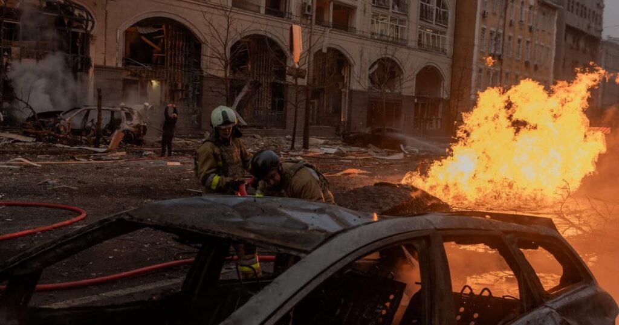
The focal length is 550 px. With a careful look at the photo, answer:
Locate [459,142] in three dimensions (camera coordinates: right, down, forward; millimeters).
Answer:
(3821, -500, 13984)

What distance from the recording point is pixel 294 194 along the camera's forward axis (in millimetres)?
4840

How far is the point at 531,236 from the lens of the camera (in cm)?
313

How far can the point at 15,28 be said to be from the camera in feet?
75.8

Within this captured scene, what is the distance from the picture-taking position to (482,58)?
167 feet

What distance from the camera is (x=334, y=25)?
125ft

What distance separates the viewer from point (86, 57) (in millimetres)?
25031

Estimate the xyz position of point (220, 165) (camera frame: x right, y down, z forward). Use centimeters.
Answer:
(-95, 4, 589)

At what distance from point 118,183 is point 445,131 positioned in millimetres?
40078

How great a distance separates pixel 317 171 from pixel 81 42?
23.3 meters

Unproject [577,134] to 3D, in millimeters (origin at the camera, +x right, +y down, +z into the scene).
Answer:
(6885, -722, 14117)

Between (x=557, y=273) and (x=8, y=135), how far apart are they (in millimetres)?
18367

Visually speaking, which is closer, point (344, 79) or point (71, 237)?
point (71, 237)

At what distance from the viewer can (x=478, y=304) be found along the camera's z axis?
3219 millimetres

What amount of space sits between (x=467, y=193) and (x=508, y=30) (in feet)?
153

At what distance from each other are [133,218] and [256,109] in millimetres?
30880

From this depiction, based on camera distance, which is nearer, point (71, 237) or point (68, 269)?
point (71, 237)

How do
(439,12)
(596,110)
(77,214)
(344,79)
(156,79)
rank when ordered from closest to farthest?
(77,214) → (156,79) → (344,79) → (439,12) → (596,110)

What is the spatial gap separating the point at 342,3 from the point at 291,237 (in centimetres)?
3714

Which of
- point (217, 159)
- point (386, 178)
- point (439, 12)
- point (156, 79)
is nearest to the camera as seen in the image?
point (217, 159)

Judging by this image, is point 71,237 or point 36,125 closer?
point 71,237

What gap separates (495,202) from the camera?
1251cm

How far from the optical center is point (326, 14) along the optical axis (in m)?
36.8
